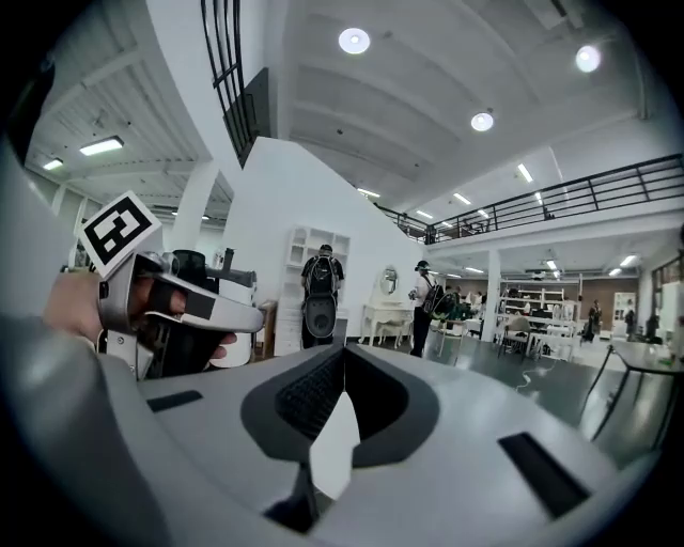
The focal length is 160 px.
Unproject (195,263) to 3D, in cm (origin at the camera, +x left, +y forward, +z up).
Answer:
(113.0, 96.7, 4.3)

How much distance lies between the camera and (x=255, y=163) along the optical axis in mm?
2469

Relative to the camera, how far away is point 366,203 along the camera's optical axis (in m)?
3.133

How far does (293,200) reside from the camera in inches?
103.25

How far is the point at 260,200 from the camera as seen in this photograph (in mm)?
2462

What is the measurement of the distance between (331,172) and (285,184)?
955mm

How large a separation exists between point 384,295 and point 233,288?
2.618m

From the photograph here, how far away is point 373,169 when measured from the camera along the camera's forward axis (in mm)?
6451

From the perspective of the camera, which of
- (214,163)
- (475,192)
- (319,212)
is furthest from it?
(475,192)

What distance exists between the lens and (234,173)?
84.50 inches

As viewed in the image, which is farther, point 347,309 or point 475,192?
point 475,192

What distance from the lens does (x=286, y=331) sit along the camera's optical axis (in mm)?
2006

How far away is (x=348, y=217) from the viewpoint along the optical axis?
295.1cm

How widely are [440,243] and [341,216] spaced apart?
3.863 meters

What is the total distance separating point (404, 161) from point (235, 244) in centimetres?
664.9

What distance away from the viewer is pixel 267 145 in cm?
253.7

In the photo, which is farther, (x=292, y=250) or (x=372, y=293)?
(x=372, y=293)

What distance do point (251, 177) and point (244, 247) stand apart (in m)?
1.291

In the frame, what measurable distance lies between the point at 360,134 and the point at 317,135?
1564 mm

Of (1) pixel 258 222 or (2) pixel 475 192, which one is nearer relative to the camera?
(1) pixel 258 222

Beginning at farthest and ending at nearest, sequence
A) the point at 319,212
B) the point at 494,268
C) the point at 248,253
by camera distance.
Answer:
the point at 494,268 → the point at 319,212 → the point at 248,253

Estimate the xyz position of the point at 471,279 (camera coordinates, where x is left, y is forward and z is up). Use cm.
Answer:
(-613.2, 663.1, -49.9)

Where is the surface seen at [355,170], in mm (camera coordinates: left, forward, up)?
(-489, 6688, 4489)
